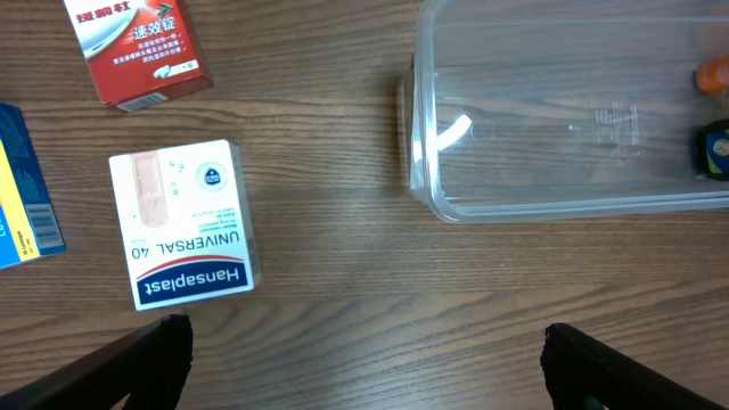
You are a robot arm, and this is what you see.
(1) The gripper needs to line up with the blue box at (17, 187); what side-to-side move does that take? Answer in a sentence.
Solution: The side offset from the fingertips to the blue box at (17, 187) works out to 24 centimeters to the left.
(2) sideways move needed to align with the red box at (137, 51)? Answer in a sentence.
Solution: The lateral shift required before the jaws line up with the red box at (137, 51) is 16 centimeters to the left.
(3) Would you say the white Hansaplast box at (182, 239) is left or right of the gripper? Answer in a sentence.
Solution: In the photo, the white Hansaplast box at (182, 239) is found to the left of the gripper.
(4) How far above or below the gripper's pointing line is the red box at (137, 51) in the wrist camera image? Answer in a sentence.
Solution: The up/down offset of the red box at (137, 51) from the tool axis, in the gripper's frame, is 6 centimeters up.
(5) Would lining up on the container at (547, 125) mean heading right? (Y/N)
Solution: Y.
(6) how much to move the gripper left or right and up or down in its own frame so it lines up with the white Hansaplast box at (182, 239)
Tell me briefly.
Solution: Shift 13 centimeters to the left and 6 centimeters down.
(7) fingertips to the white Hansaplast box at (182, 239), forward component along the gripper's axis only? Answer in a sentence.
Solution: Ignoring sideways offset, the white Hansaplast box at (182, 239) is ahead of the fingertips along the gripper's axis by 15 centimeters.
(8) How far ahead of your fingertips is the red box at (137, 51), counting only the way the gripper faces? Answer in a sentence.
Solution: Only counting the approach direction, the red box at (137, 51) is forward of the fingertip plane by 20 centimeters.
